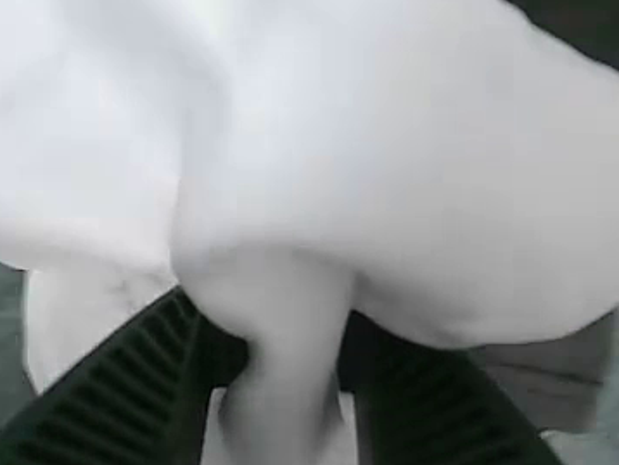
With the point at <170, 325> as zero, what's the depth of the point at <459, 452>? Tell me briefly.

That's about -0.023 meters.

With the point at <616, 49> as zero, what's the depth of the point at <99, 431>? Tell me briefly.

That's about -0.151 meters.

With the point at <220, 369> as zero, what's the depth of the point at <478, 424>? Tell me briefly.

That's about -0.024 meters.

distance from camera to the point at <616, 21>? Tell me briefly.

Looks like 0.245 meters.

